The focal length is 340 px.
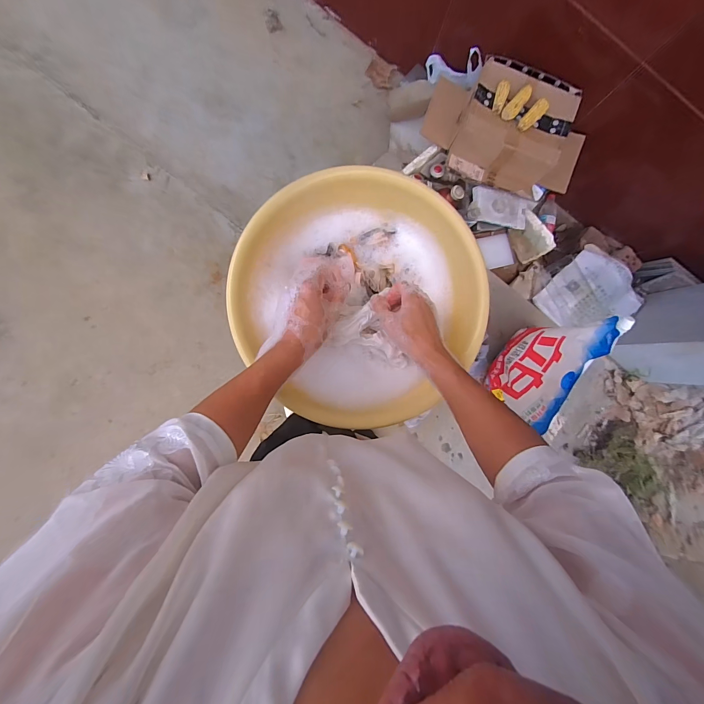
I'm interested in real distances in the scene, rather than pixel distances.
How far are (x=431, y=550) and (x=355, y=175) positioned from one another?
48.7 centimetres

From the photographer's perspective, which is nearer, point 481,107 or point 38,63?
point 481,107

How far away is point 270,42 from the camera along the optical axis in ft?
5.067

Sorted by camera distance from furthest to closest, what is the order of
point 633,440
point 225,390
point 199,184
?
point 633,440 > point 199,184 > point 225,390

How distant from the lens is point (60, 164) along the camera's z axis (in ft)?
4.603

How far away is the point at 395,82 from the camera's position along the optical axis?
1.518 m

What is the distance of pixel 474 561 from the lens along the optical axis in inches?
9.02

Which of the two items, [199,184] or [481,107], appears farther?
[199,184]

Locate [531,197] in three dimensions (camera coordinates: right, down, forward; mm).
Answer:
(652, -560, 1242)

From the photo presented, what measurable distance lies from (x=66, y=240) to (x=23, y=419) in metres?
0.742

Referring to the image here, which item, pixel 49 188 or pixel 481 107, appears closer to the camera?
pixel 481 107

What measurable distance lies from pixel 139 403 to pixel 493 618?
144.6 cm

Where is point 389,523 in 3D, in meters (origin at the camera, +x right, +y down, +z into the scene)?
(0.029, 0.134, 0.267)

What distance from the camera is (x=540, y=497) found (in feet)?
1.167

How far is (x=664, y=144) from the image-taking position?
1.462 metres

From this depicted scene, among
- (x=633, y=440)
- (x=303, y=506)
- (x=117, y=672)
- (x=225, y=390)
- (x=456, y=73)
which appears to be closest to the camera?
(x=117, y=672)

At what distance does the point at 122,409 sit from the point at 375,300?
4.141ft

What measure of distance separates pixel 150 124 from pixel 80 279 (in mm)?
753

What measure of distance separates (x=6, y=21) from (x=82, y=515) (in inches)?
94.66

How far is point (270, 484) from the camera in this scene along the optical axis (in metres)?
0.277

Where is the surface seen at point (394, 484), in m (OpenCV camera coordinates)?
(0.039, 0.122, 0.315)

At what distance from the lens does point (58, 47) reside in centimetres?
149.7

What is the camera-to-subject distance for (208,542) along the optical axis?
220 millimetres
